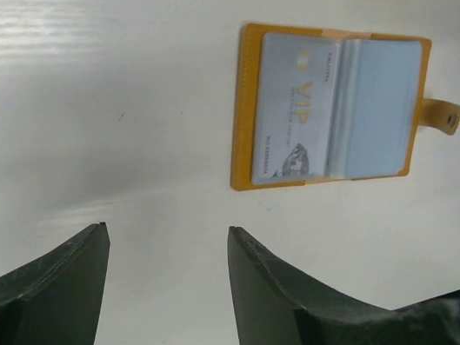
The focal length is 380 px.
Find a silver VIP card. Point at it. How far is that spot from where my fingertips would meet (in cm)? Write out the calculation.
Where the fingertips would meet: pixel (168, 232), depth ~ 14.9 cm
Silver VIP card: pixel (299, 59), depth ~ 23.6 cm
Ahead = object depth - fingertip depth = 23.6 - 14.9 = 8.7 cm
Right of the fingertips ~ 7.9 cm
Down from the fingertips ~ -9.9 cm
Total distance = sqrt(ahead**2 + right**2 + down**2) = sqrt(8.7**2 + 7.9**2 + (-9.9)**2) = 15.4 cm
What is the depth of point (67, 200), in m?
0.21
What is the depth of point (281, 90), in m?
0.24
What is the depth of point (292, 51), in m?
0.23
